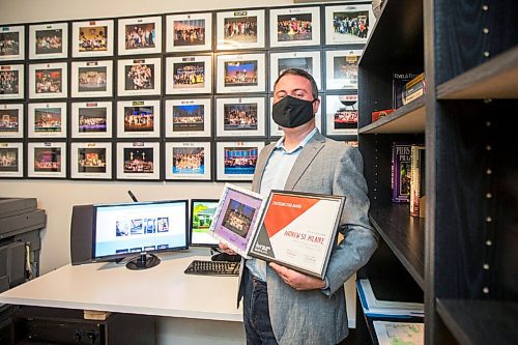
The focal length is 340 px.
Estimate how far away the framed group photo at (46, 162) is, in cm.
244.7
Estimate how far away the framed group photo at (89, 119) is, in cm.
237.9
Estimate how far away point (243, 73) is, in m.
2.209
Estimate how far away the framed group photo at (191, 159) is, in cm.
228.3
